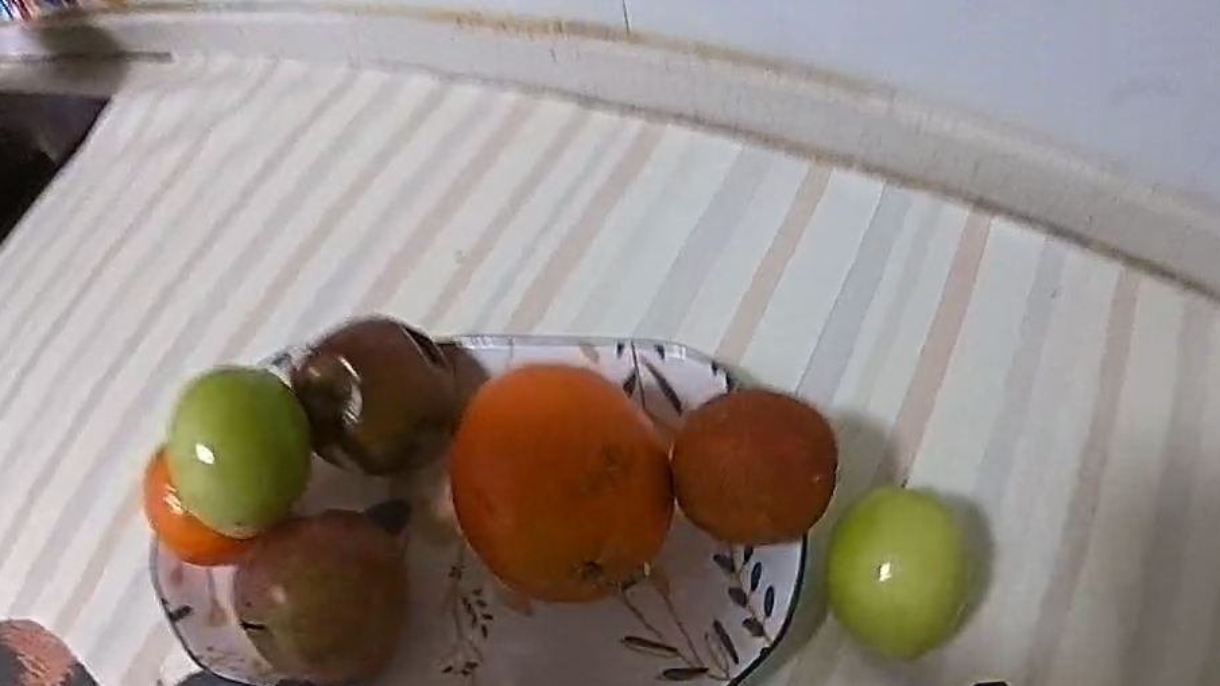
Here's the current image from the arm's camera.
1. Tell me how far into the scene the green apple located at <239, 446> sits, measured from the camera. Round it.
0.26 m.
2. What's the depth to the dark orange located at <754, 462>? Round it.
0.26 m.
